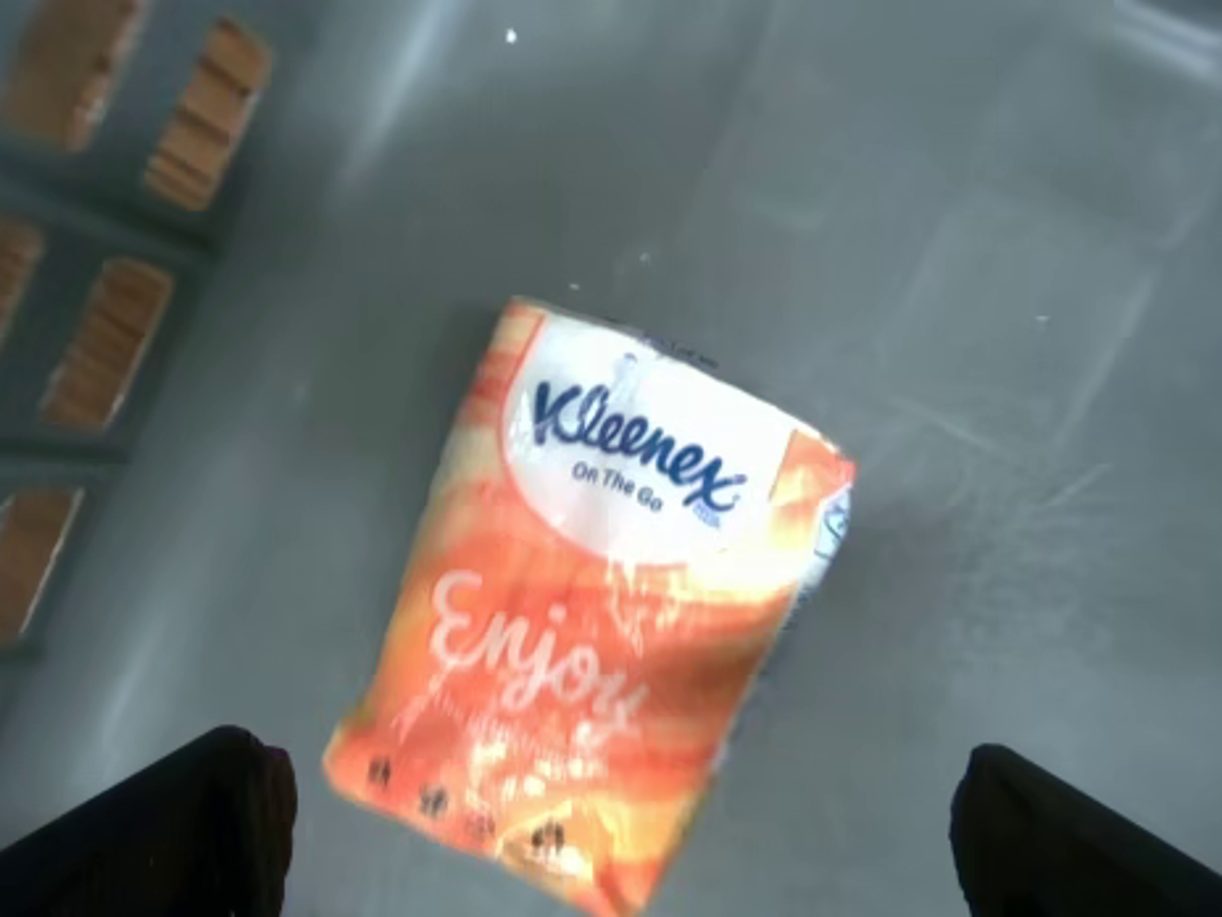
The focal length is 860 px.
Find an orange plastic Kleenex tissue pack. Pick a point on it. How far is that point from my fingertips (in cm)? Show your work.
Where the fingertips would meet: at (603, 780), depth ≈ 9.5 cm
Orange plastic Kleenex tissue pack: at (607, 610), depth ≈ 11.2 cm
Forward = object depth − fingertip depth = 11.2 − 9.5 = 1.7 cm
Right of the fingertips ≈ 0.0 cm
Down from the fingertips ≈ -1.6 cm
Total distance = √(forward² + right² + down²) = √(1.7² + 0.0² + (-1.6)²) = 2.3 cm
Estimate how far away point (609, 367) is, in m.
0.113
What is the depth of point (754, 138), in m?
0.136
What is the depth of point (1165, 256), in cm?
12.9
